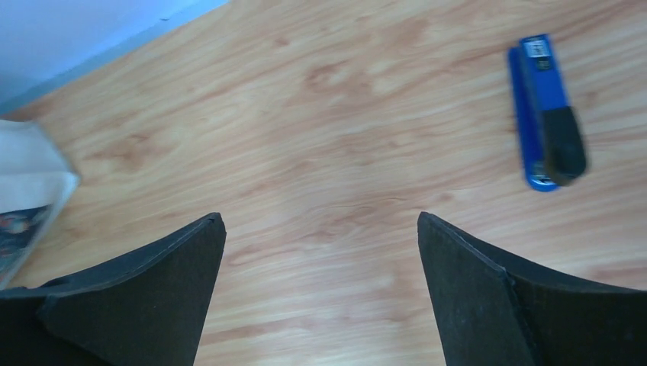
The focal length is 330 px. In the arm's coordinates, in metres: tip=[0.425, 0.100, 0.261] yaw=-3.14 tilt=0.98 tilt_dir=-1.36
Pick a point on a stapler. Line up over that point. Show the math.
Stapler: pixel (551, 142)
Spot straight below the gripper: (379, 209)
Error right in the image ≈ 0.156 m
Error up in the image ≈ 0.058 m
Image right, in the arm's axes = (cos(yaw), sin(yaw)) = (cos(-3.14), sin(-3.14)) = (-1.000, -0.002)
Image up, in the arm's axes = (-sin(yaw), cos(yaw)) = (0.002, -1.000)
Move = error right × image right + error up × image up = 0.156 × (-1.000, -0.002) + 0.058 × (0.002, -1.000) = (-0.156, -0.058) m
New position = tip + move = (0.425, 0.100) + (-0.156, -0.058) = (0.269, 0.042) m
Length of the move = √((-0.156)² + (-0.058)²) = 0.166 m
Lined up before the move (within 0.02 m)? 0.166 ≥ 0.02, so no
